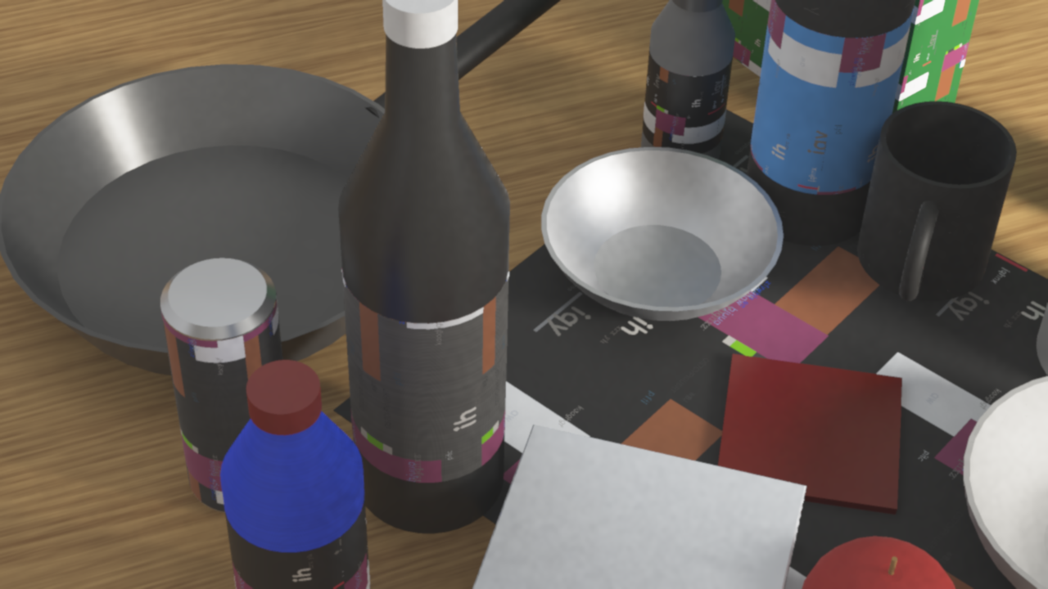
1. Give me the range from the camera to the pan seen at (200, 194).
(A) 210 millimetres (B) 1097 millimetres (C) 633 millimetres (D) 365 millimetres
(B) 1097 millimetres
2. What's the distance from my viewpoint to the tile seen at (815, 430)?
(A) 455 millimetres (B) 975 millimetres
(B) 975 millimetres
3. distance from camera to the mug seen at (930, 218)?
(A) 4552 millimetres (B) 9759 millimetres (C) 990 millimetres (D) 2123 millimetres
(C) 990 millimetres
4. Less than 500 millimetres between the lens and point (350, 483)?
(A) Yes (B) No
(B) No
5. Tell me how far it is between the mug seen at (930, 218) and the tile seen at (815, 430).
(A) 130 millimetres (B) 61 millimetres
(A) 130 millimetres
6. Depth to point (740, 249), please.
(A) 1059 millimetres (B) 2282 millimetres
(A) 1059 millimetres
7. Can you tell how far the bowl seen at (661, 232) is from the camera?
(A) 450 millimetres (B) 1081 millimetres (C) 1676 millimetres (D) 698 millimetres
(B) 1081 millimetres
